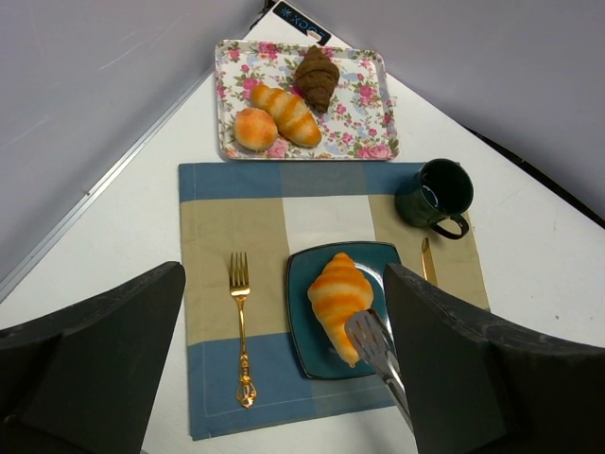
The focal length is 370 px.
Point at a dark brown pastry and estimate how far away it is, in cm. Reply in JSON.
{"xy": [316, 75], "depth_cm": 58.4}
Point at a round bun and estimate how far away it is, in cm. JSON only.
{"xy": [255, 128], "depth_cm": 54.4}
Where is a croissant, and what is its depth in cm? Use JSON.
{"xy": [341, 292], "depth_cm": 46.8}
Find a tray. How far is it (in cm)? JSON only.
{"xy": [357, 128], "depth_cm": 62.7}
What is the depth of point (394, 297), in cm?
13.8
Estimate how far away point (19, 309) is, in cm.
45.4
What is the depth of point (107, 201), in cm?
51.0
